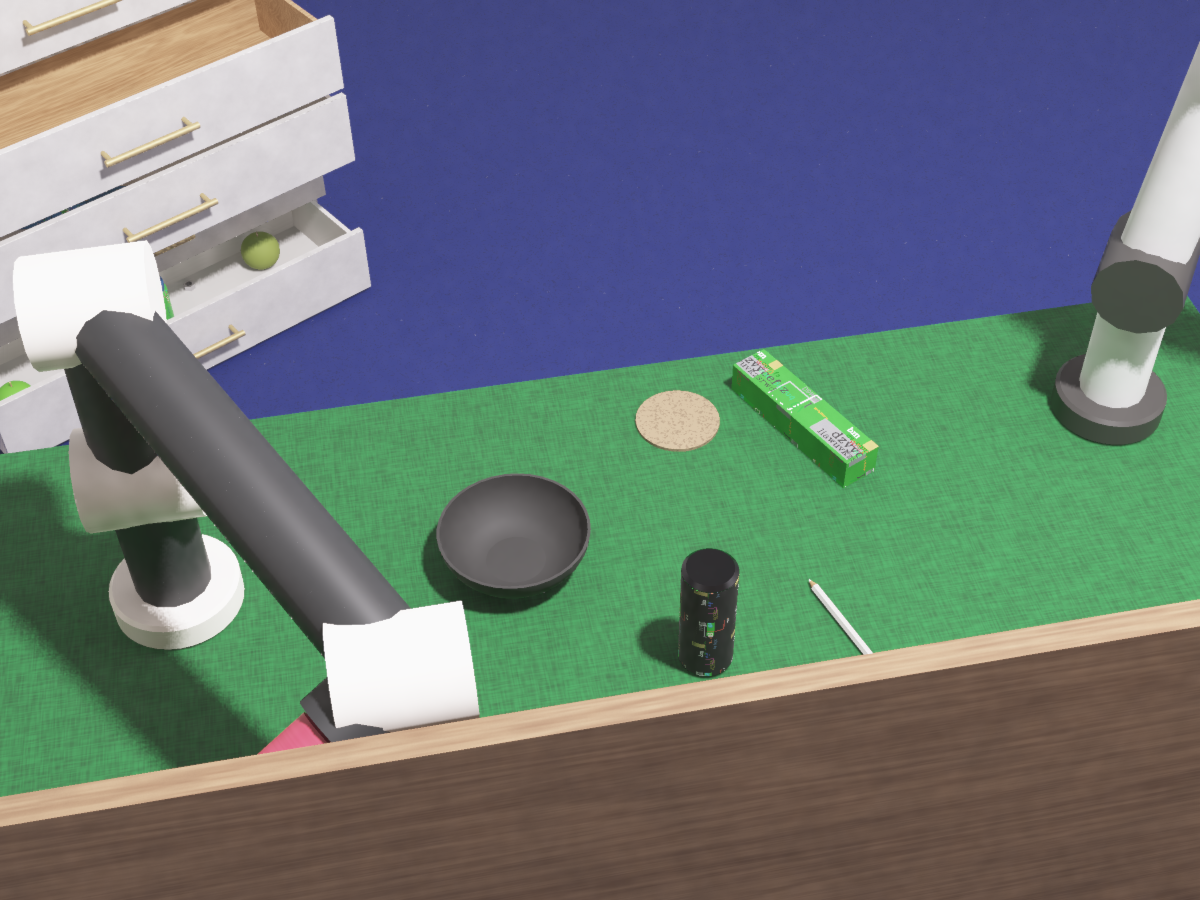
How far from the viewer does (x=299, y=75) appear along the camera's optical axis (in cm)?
260.0

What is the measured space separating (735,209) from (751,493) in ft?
5.09

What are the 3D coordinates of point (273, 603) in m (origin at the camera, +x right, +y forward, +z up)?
(-0.327, 1.603, -0.154)

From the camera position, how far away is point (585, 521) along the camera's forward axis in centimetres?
161.5

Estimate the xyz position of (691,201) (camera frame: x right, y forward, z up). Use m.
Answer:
(0.182, 3.177, 0.494)

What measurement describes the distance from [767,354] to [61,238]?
4.074 ft

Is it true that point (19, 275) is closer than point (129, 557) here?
Yes

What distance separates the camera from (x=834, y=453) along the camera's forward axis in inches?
66.44

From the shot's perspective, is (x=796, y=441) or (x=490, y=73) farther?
(x=490, y=73)

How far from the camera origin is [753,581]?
1615mm

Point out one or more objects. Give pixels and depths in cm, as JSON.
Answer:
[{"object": "box", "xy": [804, 418], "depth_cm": 172.4}, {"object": "coaster", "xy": [677, 421], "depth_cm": 177.3}]

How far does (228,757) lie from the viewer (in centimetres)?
147.5

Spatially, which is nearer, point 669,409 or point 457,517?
point 457,517

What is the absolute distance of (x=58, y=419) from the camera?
2674 mm

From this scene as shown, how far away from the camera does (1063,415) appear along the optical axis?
1756mm

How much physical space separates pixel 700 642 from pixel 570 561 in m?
0.19

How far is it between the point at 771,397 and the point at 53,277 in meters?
0.78

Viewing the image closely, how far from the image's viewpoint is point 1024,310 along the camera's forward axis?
9.617 feet
